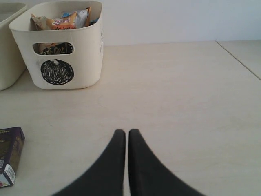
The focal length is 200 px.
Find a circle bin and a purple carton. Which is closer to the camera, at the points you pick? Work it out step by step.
Circle bin: pixel (87, 53), depth ≈ 41.4 cm
Purple carton: pixel (9, 156), depth ≈ 27.9 cm
Compare the depths: 27.9 < 41.4
Closer: purple carton
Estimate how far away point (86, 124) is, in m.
0.370
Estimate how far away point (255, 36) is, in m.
0.687
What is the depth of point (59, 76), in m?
0.434
